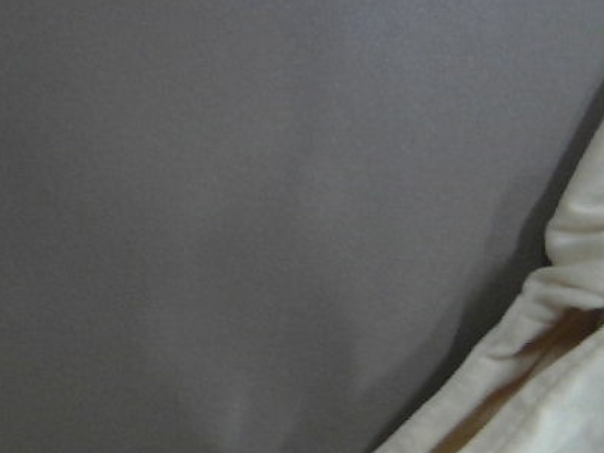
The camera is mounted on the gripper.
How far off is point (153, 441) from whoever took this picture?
Measured from the camera, point (153, 441) is 0.150 metres away.
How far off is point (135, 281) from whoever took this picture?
Measured from the camera, point (135, 281) is 0.147 metres away.
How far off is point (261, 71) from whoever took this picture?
Measured from the camera, point (261, 71) is 0.156 metres away.
